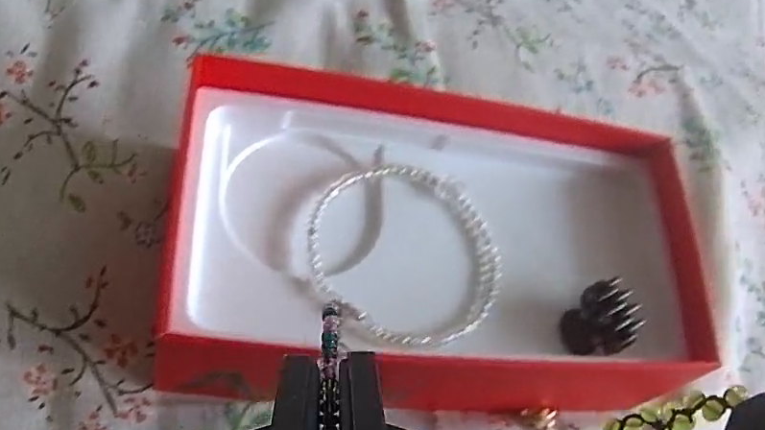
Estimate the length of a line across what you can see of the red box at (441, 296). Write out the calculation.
Real span: about 10.8 cm
Edges: (433, 411), (457, 94)
Apparent span = sqrt((457 - 433)^2 + (411 - 94)^2) = 318 px
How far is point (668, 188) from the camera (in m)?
0.248
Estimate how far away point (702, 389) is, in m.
0.261
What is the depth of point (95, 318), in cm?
21.8
